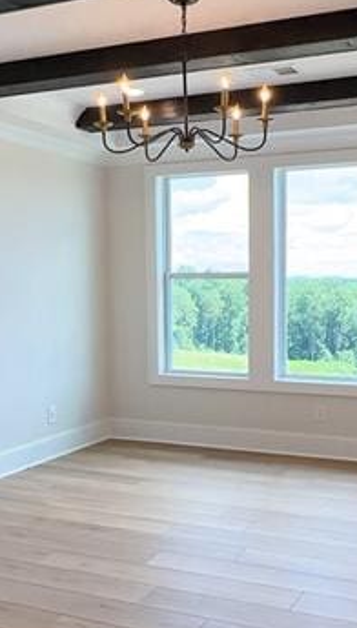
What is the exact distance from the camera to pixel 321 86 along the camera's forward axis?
474cm

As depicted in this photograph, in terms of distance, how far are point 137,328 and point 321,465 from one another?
1.91 metres

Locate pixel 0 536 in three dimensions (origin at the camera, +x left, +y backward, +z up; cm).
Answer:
(95, -401, -119)

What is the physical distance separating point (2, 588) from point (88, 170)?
3722 millimetres

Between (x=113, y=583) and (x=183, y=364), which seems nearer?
(x=113, y=583)

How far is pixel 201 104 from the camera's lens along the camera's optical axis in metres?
5.05

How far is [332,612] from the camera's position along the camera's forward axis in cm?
309

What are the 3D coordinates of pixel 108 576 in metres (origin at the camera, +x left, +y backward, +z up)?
(0.32, -3.47, -1.21)

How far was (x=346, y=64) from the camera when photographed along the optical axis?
14.4 ft

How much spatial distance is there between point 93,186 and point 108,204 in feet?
0.79

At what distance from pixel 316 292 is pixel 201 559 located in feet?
8.83

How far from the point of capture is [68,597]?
3234 mm

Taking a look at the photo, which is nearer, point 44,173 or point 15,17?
point 15,17

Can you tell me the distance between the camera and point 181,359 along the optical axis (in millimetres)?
6365

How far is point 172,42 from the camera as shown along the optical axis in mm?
3977

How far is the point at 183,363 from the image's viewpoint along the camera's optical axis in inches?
250

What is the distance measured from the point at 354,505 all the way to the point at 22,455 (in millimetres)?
2344

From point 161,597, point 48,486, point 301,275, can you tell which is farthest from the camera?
point 301,275

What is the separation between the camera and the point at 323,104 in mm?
4801

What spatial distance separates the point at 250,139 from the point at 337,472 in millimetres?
2521

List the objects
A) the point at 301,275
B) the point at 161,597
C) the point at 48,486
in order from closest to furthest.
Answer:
the point at 161,597 → the point at 48,486 → the point at 301,275

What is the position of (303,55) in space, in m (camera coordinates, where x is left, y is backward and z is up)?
(-0.62, -3.79, 1.28)

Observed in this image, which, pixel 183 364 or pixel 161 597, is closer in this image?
pixel 161 597
